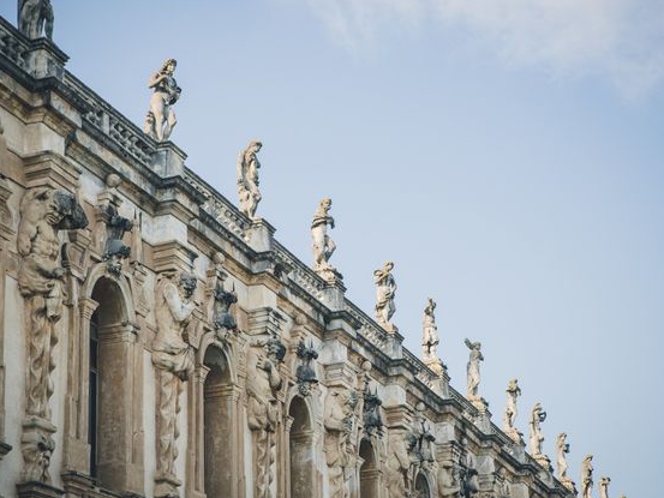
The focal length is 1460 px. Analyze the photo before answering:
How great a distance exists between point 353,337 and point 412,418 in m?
4.57

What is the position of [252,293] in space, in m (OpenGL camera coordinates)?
(-1.74, -0.98, -32.04)

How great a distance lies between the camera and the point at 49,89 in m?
24.7

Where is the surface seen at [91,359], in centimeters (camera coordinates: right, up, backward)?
(-438, -202, -2664)

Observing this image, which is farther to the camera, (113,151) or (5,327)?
(113,151)

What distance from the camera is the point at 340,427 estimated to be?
34648mm

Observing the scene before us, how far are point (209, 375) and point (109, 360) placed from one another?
13.7ft

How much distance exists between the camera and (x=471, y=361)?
49300mm

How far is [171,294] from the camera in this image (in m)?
28.0

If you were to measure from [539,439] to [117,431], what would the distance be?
1346 inches

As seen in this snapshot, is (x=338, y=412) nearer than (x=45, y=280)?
No

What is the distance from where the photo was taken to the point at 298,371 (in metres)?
33.3

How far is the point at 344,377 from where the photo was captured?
35.2 m

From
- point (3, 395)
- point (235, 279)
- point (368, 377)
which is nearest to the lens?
point (3, 395)

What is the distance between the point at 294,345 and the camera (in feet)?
110

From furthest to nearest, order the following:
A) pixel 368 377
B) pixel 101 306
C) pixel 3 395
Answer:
pixel 368 377, pixel 101 306, pixel 3 395

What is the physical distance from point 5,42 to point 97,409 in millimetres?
6745

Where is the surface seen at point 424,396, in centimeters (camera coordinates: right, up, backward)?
(262, -419, -4143)

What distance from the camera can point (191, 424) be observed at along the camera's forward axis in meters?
28.3

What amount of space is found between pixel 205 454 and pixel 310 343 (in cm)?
531

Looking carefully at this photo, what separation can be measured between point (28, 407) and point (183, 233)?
262 inches

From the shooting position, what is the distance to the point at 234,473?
2984 centimetres
